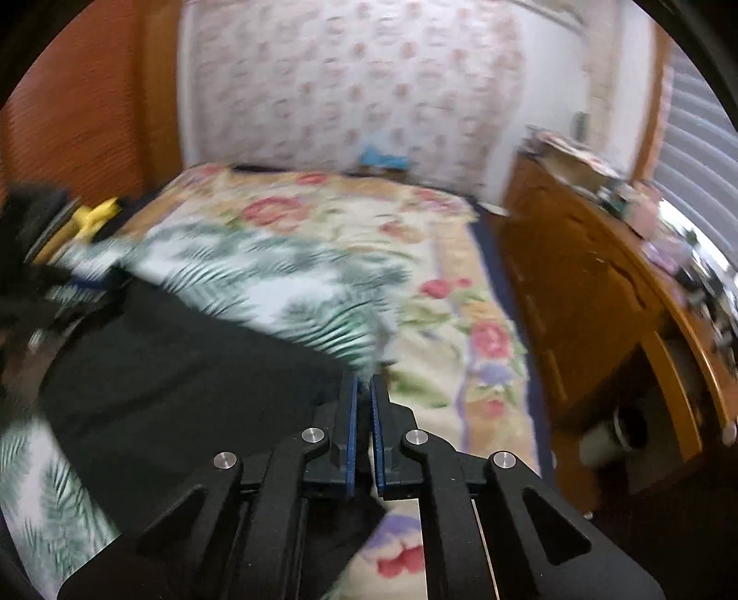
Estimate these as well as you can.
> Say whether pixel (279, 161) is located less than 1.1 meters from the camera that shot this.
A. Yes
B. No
B.
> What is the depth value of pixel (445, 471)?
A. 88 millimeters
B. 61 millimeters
B.
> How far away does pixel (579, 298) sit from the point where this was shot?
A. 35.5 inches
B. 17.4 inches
A.
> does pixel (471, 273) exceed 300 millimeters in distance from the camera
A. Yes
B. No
A.
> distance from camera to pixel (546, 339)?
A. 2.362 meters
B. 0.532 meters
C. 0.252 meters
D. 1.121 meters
D.
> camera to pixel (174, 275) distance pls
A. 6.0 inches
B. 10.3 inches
B.
